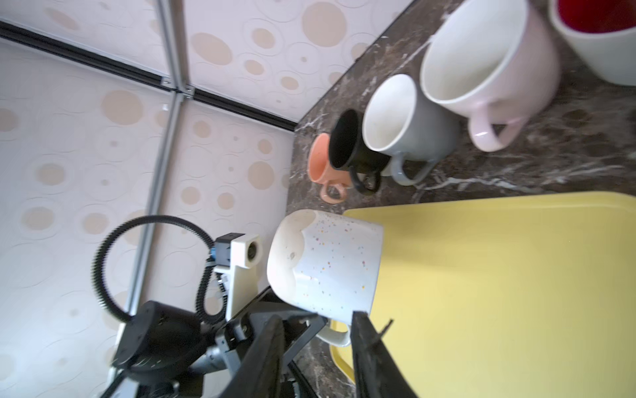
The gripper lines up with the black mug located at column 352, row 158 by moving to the right.
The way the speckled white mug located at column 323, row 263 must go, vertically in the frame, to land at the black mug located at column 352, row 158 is up.
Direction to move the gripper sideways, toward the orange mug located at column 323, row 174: right.
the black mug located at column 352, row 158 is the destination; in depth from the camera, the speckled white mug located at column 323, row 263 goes farther
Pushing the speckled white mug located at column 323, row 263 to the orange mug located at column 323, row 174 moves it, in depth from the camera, farther
